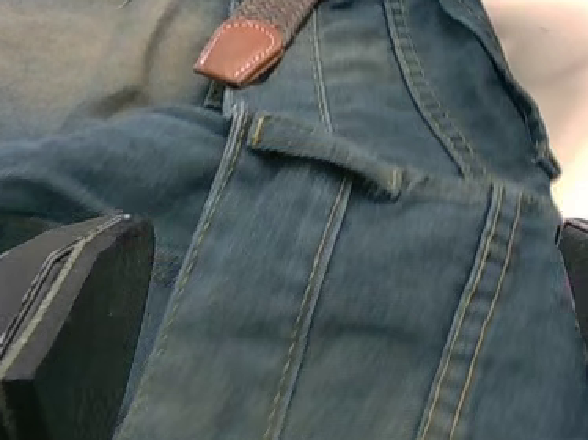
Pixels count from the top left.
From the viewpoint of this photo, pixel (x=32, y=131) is 0.26 metres away.
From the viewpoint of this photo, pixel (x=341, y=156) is 0.23 metres away.
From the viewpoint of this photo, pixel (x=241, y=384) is 0.20 metres away.
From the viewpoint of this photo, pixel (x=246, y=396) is 0.20 metres away.
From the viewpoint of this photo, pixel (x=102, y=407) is 0.08 metres away.
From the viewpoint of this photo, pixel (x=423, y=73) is 0.28 metres away.
